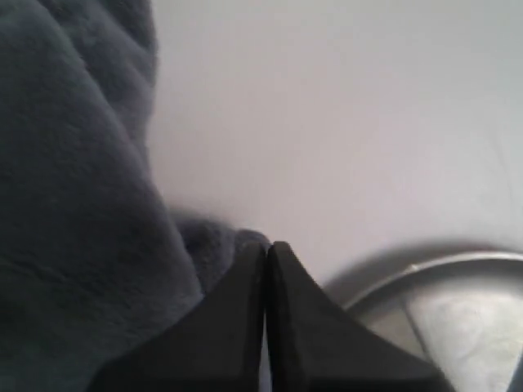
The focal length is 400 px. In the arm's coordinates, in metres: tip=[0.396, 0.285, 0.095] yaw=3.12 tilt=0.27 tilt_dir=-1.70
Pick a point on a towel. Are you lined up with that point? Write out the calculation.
Towel: at (73, 203)
Going straight down, the gripper lands at: (254, 223)
Gap right in the image ≈ -0.066 m
Gap up in the image ≈ 0.022 m
Image right, in the arm's axes = (cos(yaw), sin(yaw)) = (cos(3.12), sin(3.12)) = (-1.000, 0.022)
Image up, in the arm's axes = (-sin(yaw), cos(yaw)) = (-0.022, -1.000)
Move = gap right · image right + gap up · image up = -0.066 · (-1.000, 0.022) + 0.022 · (-0.022, -1.000) = (0.066, -0.023) m
Goal = tip + move = (0.396, 0.285) + (0.066, -0.023) = (0.462, 0.262) m
Length of the move = √(0.066² + (-0.023)²) = 0.070 m
Lined up (within 0.02 m)? 0.070 ≥ 0.02, so no
